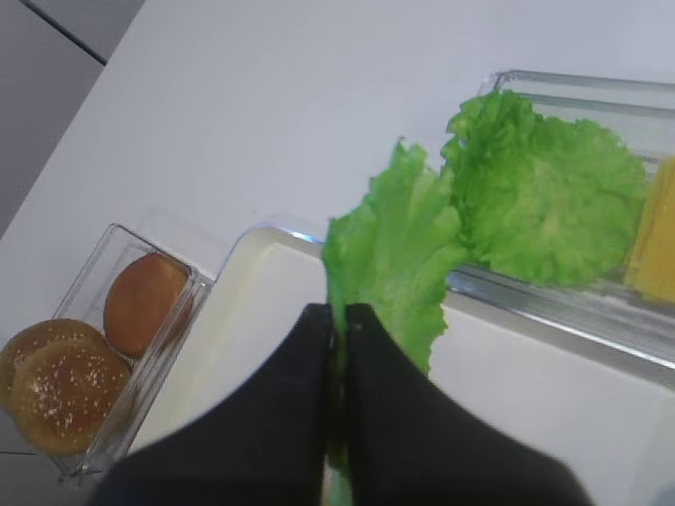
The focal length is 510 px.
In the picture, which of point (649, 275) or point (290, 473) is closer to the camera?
point (290, 473)

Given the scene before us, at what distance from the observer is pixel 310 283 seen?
1.393ft

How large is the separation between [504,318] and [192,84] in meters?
0.459

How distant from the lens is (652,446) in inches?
11.03

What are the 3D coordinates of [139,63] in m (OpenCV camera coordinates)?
(-0.265, -0.229, 0.685)

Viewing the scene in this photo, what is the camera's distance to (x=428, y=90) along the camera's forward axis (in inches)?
17.49

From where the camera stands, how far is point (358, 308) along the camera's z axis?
11.4cm

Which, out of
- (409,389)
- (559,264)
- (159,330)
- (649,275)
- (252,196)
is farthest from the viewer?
(252,196)

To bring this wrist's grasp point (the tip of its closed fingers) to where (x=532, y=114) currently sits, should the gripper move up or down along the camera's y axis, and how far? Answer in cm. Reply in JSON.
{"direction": "up", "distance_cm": 10.6}

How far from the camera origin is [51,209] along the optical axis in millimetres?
653

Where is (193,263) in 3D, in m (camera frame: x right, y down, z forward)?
(-0.143, 0.025, 0.500)

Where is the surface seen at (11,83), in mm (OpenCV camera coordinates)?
(-596, -277, 938)

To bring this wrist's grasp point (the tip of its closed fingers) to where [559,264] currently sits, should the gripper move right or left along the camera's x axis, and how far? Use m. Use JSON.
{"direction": "right", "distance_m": 0.129}

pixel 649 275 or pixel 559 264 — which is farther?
pixel 559 264

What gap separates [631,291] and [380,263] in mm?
197

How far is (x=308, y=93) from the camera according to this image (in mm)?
514

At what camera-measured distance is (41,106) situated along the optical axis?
987 millimetres

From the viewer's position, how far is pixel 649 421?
11.22 inches

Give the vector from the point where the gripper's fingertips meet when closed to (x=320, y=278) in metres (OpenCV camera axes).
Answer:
(-0.016, 0.009, 0.300)

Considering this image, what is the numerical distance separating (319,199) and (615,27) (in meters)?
0.264

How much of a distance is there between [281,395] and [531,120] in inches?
12.22

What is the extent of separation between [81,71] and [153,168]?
59.2 centimetres

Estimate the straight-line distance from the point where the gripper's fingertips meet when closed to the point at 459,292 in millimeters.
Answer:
229

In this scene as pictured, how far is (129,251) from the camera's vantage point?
1.737 feet

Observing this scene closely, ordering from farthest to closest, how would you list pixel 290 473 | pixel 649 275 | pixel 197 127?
pixel 197 127 > pixel 649 275 > pixel 290 473

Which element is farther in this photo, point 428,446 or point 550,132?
point 550,132

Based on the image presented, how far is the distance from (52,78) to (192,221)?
2.232 feet
